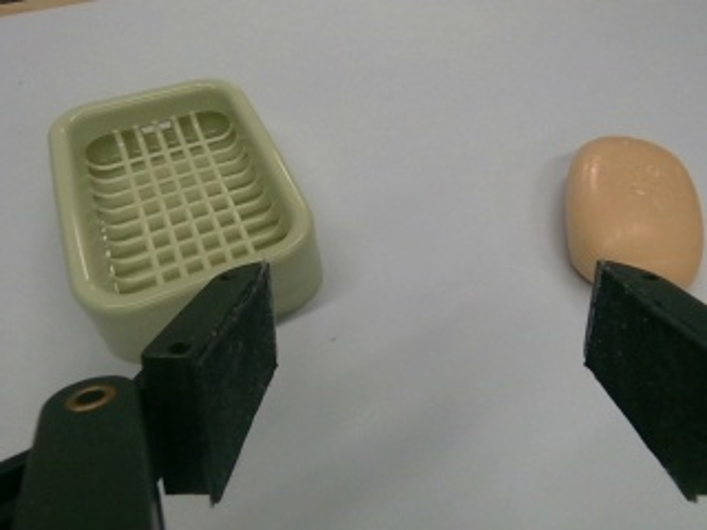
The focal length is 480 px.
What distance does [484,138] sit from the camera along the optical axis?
25.8cm

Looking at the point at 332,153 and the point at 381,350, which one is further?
the point at 332,153

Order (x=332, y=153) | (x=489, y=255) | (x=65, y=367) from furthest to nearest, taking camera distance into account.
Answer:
1. (x=332, y=153)
2. (x=489, y=255)
3. (x=65, y=367)

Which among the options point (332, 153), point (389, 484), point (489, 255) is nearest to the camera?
point (389, 484)

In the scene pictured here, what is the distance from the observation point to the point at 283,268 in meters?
0.174

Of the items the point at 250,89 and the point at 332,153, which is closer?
the point at 332,153

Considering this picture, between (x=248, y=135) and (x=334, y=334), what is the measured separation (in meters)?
0.096

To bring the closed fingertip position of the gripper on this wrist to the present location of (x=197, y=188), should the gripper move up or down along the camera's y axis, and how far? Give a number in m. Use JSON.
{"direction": "up", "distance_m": 0.041}

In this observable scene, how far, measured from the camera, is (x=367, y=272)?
0.203 meters

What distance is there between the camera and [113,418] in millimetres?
64

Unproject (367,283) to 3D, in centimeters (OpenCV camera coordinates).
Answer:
(0.6, 0.8, 20.0)

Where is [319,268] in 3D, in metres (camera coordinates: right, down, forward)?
(-0.013, 0.001, 0.193)

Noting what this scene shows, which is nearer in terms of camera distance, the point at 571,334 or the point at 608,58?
the point at 571,334

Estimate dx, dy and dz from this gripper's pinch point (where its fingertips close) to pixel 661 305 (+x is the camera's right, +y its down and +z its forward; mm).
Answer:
(36, -1, -35)

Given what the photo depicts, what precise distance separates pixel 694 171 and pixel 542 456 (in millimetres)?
185

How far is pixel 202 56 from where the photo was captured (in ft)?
1.008

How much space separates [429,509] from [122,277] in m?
0.135

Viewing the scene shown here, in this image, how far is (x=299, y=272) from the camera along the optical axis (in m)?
0.180

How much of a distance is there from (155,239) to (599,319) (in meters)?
0.165

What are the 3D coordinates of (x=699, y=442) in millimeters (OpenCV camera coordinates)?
(52, 27, 69)

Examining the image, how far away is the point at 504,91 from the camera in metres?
0.285

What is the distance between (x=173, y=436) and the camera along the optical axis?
7.1cm

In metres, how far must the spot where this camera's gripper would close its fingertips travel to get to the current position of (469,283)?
0.093

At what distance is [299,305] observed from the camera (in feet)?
0.624

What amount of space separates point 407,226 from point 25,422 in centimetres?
16.1

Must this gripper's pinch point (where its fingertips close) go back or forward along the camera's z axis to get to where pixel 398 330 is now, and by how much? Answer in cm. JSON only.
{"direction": "forward", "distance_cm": 7.3}
